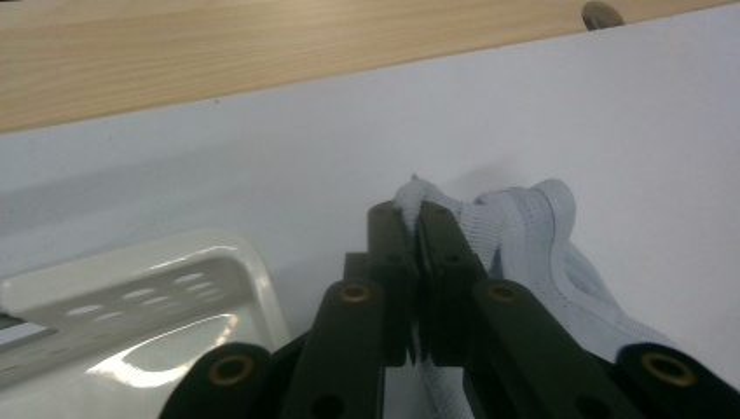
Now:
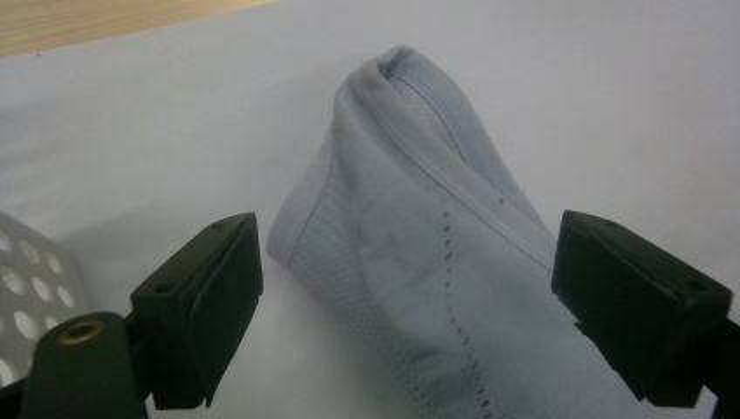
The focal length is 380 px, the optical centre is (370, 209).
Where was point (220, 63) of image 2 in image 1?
[370, 121]
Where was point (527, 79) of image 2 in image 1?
[633, 158]
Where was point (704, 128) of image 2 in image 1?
out of view
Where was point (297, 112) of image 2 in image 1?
[436, 176]
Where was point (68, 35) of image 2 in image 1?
[226, 74]
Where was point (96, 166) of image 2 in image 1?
[267, 215]
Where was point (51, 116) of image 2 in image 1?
[227, 162]
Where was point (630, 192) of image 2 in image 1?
[718, 278]
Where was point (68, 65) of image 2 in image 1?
[240, 112]
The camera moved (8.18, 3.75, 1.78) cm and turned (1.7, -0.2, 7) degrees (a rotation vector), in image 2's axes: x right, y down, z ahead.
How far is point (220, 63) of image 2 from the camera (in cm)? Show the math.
Same point in image 1: (370, 121)
Lens distortion: small
Corrected for the turn = (370, 121) rotated by (-1.7, 0.2, -7) degrees = (361, 133)
Parallax in x = 361 - 220 = 141 px
Pixels from centre = 361 - 370 = -9 px
Depth = (focal length * move right - pixels from centre * move ahead) / parallax = (380 * 8.18 - (-9) * 1.78) / 141 = (3108.4 - (-16.02)) / 141 = 3124.42 / 141 = 22.2 cm
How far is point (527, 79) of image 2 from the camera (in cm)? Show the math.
Same point in image 1: (633, 158)
Lens distortion: small
Corrected for the turn = (633, 158) rotated by (-1.7, 0.2, -7) degrees = (626, 138)
Parallax in x = 626 - 527 = 99 px
Pixels from centre = 626 - 370 = 256 px
Depth = (focal length * move right - pixels from centre * move ahead) / parallax = (380 * 8.18 - 256 * 1.78) / 99 = (3108.4 - 455.68) / 99 = 2652.72 / 99 = 26.8 cm
